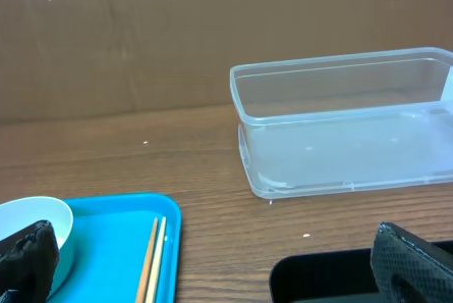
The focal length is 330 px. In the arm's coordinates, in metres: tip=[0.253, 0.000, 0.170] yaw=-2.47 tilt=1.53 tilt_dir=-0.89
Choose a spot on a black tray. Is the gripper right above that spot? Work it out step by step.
Black tray: pixel (328, 278)
Where the gripper would land: below the picture
Offset right in the picture: about 0.075 m
Offset up in the picture: about 0.108 m
Picture right, in the arm's axes = (cos(yaw), sin(yaw)) = (cos(-2.47), sin(-2.47)) = (-0.783, -0.622)
Picture up, in the arm's axes = (-sin(yaw), cos(yaw)) = (0.622, -0.783)
Move = offset right * picture right + offset up * picture up = 0.075 * (-0.783, -0.622) + 0.108 * (0.622, -0.783) = (0.008, -0.131) m
Goal = tip + move = (0.253, 0.000) + (0.008, -0.131) = (0.261, -0.131) m
Distance to move = sqrt(0.008^2 + (-0.131)^2) = 0.131 m
Lined up (within 0.02 m)? 0.131 >= 0.02, so no
